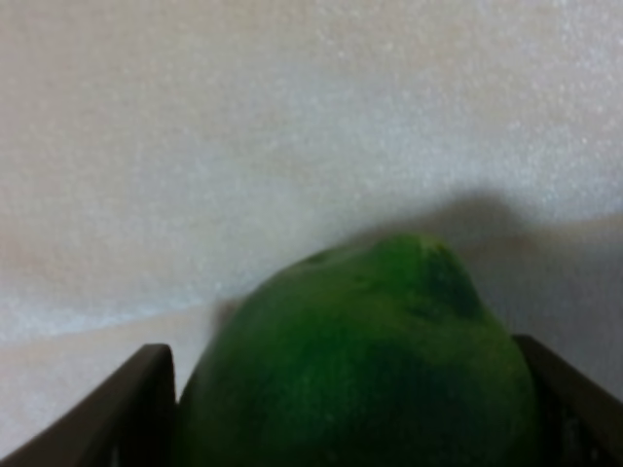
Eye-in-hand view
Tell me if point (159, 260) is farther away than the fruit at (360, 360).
yes
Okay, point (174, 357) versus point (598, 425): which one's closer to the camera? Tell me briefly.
Comparing how far point (174, 357) and point (598, 425) are from the camera, the nearer is point (598, 425).
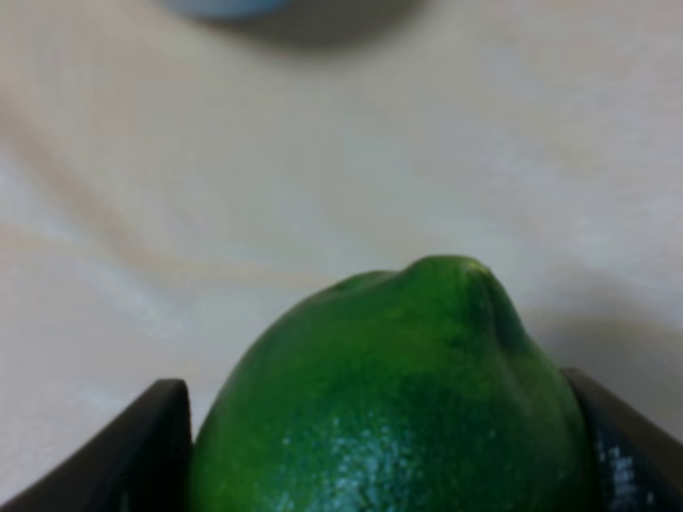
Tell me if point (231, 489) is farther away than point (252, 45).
no
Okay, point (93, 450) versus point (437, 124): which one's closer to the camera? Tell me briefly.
Comparing how far point (93, 450) and point (437, 124) are from the camera, the nearer is point (93, 450).
